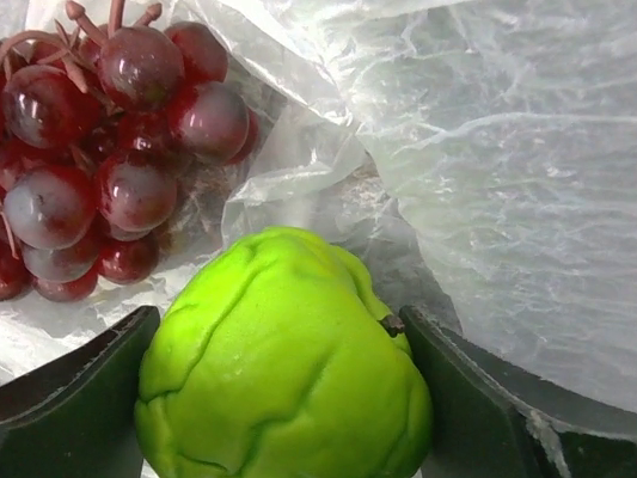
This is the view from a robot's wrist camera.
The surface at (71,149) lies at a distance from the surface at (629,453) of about 4.9 inches.
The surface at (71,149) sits 4.8 inches from the camera.
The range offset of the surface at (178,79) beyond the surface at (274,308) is 0.9 inches.
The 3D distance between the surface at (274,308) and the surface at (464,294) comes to 2.7 inches.
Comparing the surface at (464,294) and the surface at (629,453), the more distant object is the surface at (464,294).
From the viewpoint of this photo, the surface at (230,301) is 4.1 inches away.
